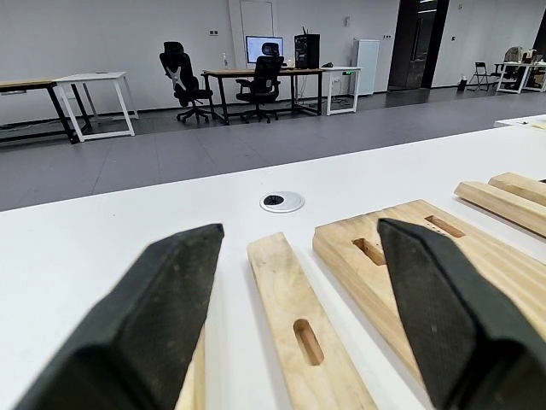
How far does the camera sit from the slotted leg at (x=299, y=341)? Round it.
Roughly 0.16 m.
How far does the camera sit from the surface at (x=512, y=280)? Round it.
Roughly 0.19 m.
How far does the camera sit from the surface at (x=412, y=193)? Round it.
Roughly 0.37 m.
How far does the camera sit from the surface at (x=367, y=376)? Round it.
Roughly 0.16 m.
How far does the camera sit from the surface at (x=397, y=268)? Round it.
Roughly 0.08 m.
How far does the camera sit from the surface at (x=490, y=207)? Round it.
Roughly 0.31 m.
